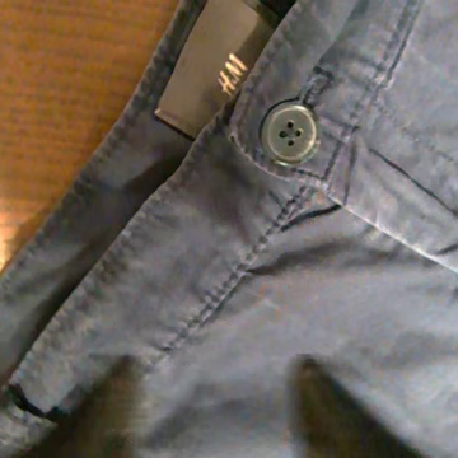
What is the two-direction offset between the gripper axis and the button at column 290, row 134?
1) right by 0.02 metres, then down by 0.04 metres 2) left by 0.02 metres, then down by 0.04 metres 3) left by 0.02 metres, then up by 0.04 metres 4) right by 0.02 metres, then up by 0.04 metres
4)
Find the distance between the button at column 290, row 134 and the camera.
1) 0.13 metres 2) 0.06 metres 3) 0.09 metres 4) 0.20 metres
1)
